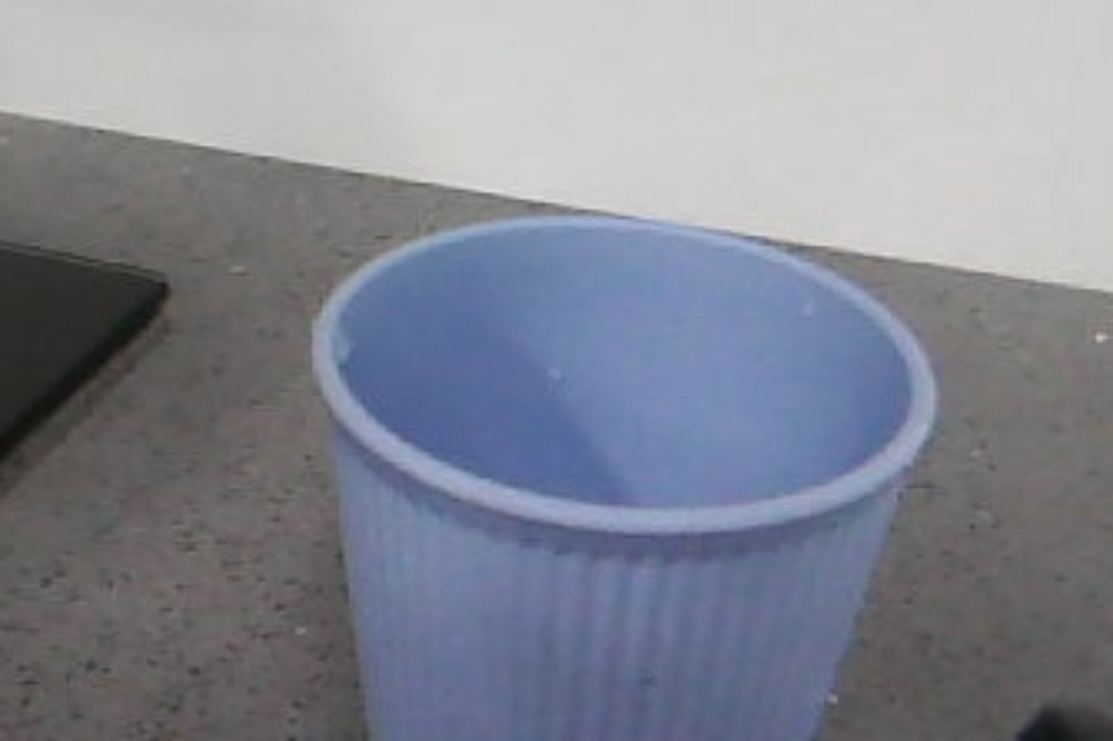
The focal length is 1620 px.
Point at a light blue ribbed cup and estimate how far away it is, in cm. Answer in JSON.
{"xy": [622, 626], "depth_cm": 19.2}
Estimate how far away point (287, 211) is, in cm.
50.0
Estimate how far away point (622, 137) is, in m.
0.493
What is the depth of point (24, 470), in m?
0.381
